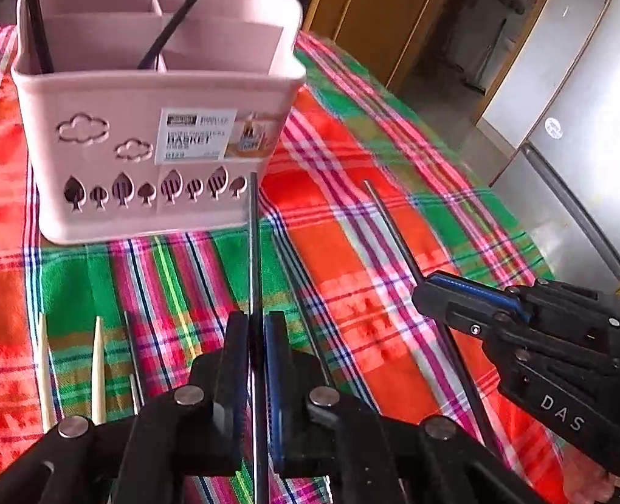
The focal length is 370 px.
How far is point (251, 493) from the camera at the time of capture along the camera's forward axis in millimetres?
150

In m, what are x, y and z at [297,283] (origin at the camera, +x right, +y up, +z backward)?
(-0.008, -0.020, -0.234)

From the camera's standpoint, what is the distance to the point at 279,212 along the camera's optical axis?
26.3 cm

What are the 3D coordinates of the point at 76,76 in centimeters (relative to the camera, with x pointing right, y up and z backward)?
(-9.4, 7.2, -11.9)

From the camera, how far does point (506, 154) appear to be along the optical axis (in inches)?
99.42

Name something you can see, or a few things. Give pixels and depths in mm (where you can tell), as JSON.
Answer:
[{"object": "pink basket", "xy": [154, 140], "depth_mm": 166}, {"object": "thin grey chopstick", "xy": [253, 243]}]

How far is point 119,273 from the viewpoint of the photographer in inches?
7.49

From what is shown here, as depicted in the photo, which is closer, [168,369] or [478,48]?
[168,369]

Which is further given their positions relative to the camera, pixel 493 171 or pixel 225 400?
pixel 493 171

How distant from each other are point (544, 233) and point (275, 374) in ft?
3.44

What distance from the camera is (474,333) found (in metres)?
0.16

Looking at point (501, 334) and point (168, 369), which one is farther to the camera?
point (168, 369)

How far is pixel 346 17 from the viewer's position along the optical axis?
1.25 metres

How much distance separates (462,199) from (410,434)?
13.20 inches

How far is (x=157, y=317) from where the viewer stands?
18.5 centimetres

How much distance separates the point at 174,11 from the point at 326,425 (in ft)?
0.77

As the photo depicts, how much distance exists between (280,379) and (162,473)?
39 millimetres

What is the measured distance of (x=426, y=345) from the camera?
0.24 metres
